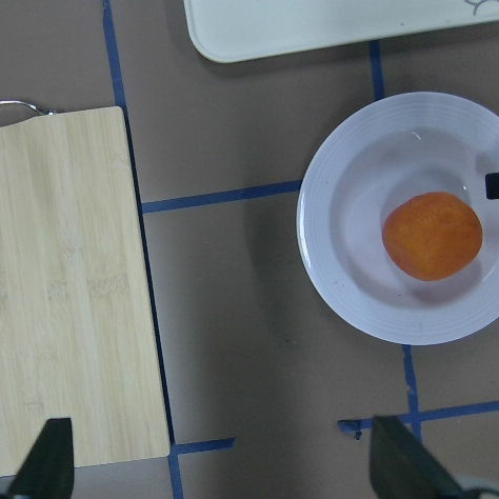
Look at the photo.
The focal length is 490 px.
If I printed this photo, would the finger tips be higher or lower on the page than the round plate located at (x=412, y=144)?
lower
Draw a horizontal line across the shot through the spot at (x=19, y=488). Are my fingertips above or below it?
above
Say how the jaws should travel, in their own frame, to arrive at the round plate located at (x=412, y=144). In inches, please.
right by 7.8; up by 4.9; forward by 11.9
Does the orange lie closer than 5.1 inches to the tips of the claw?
no
